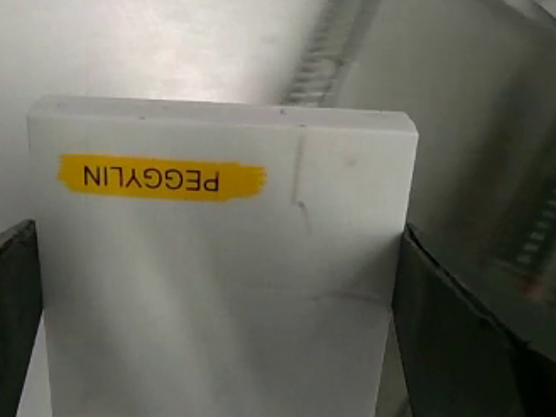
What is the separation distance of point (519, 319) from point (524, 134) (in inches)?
11.02

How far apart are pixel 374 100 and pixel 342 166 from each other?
0.628ft

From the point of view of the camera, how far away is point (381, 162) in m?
0.14

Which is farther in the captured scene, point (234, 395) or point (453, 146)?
point (453, 146)

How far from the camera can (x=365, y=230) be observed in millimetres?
152

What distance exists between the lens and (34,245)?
13.5 cm

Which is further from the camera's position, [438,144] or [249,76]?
[438,144]

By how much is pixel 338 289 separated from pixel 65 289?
6.6 cm

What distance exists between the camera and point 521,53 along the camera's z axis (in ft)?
1.13

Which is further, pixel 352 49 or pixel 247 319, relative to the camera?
pixel 352 49

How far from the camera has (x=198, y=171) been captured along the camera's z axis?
14.8cm

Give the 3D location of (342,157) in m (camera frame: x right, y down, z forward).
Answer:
(0.013, -0.011, 0.139)

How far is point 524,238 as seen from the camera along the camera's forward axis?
306 mm

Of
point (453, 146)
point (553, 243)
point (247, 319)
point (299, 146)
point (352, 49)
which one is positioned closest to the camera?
point (299, 146)

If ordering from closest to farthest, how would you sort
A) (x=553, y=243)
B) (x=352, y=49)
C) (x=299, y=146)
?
(x=299, y=146) < (x=553, y=243) < (x=352, y=49)

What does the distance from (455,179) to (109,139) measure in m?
0.23

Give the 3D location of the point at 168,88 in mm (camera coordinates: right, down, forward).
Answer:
(-49, -54, 293)

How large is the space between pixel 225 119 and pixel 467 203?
23.0 centimetres

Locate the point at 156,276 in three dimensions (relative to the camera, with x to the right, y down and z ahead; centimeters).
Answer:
(-2.9, 1.6, 16.0)

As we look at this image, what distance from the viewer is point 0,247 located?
123 millimetres

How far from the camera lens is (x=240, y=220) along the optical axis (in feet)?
0.50

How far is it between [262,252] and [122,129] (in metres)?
0.04

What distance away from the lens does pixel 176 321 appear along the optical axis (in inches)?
6.55
